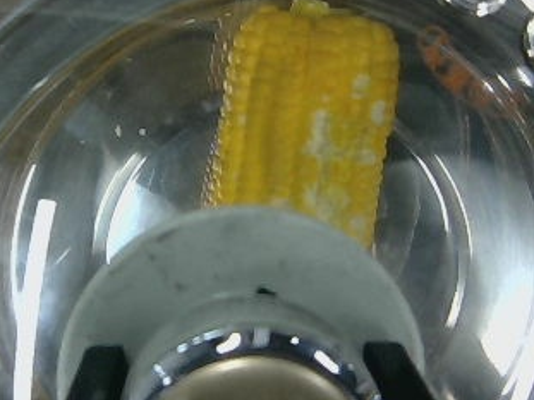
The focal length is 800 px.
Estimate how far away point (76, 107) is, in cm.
26.2
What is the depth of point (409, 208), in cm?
27.3
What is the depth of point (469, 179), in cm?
26.2
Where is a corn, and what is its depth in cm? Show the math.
Pixel: (313, 69)
Opposite edges: (223, 103), (391, 131)
Apparent size = sqrt((391 - 223)^2 + (131 - 103)^2) = 170 px
Physical size: about 4.9 cm
Depth = focal length * physical size / apparent size = 800 * 4.9 / 170 = 23.1 cm
